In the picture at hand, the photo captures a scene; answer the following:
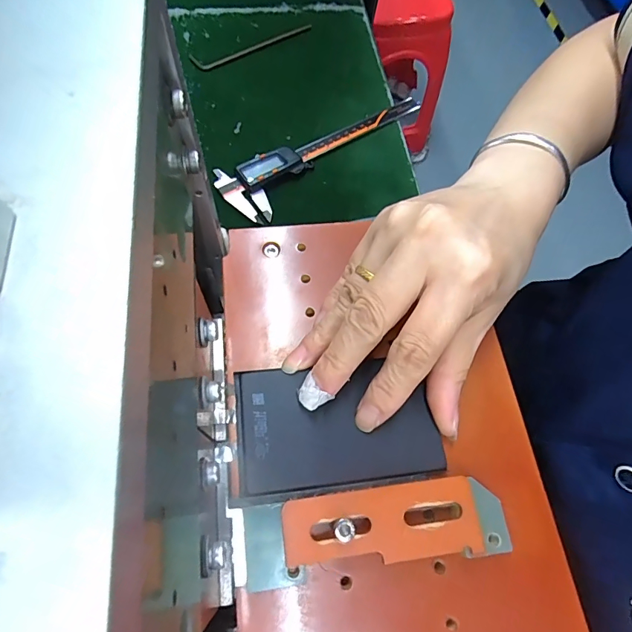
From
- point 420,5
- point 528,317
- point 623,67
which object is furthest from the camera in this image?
point 420,5

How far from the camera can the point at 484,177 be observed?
0.211 metres

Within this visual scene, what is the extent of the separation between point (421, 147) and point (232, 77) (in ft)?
3.461

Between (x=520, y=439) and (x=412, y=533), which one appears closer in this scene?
(x=412, y=533)

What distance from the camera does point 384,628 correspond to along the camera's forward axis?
164 millimetres

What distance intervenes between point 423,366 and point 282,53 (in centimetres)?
43.9

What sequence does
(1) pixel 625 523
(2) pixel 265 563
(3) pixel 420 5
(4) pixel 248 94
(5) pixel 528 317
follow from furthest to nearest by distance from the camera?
1. (3) pixel 420 5
2. (4) pixel 248 94
3. (5) pixel 528 317
4. (1) pixel 625 523
5. (2) pixel 265 563

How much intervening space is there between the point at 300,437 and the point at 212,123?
353mm

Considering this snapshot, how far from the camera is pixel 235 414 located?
0.189 metres

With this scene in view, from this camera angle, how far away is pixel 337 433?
186mm

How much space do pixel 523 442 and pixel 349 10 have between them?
53.5cm

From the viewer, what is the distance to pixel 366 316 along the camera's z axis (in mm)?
172

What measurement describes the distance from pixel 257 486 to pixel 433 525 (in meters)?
0.074

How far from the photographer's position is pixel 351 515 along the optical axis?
167mm

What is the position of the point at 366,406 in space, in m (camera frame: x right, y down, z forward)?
(0.022, 0.040, 0.183)

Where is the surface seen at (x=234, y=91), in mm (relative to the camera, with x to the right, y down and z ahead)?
(-86, -236, 437)

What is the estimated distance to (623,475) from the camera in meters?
0.183

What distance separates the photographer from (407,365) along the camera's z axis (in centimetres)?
17.2

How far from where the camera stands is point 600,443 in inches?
7.60

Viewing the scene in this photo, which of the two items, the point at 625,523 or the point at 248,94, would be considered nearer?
the point at 625,523

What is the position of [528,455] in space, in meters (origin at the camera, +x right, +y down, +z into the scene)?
(0.100, 0.065, 0.195)

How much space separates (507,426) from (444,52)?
3.896 ft

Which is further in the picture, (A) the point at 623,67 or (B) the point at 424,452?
(A) the point at 623,67
